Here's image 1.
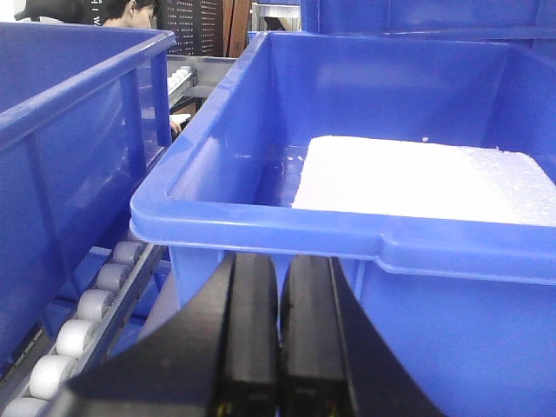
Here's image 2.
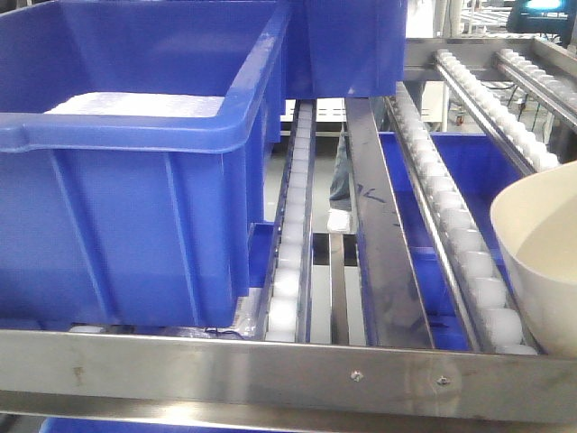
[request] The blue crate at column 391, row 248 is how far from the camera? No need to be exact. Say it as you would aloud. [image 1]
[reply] one hundred sixty-nine millimetres
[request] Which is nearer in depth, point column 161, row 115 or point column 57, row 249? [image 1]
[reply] point column 57, row 249
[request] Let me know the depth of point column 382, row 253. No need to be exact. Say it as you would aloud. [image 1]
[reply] one hundred seventy-two millimetres
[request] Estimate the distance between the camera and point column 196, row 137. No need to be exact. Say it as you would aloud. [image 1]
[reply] two hundred sixty-five millimetres
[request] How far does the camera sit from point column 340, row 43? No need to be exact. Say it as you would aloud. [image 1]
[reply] five hundred eighty-six millimetres
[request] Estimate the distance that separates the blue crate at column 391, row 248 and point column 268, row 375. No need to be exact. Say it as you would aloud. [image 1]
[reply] one hundred seven millimetres
